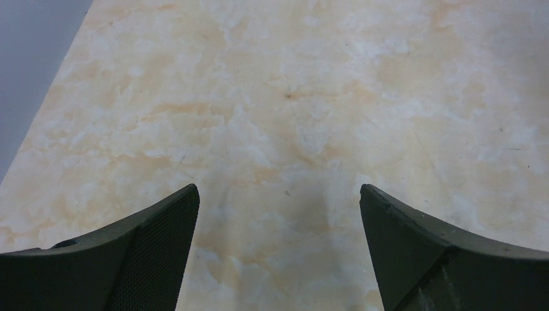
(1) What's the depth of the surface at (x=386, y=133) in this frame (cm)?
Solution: 21.1
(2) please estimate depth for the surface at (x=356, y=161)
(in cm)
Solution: 20.5
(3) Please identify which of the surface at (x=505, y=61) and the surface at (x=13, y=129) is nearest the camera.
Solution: surface at (x=505, y=61)
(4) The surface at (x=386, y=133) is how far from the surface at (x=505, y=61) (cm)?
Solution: 11.6
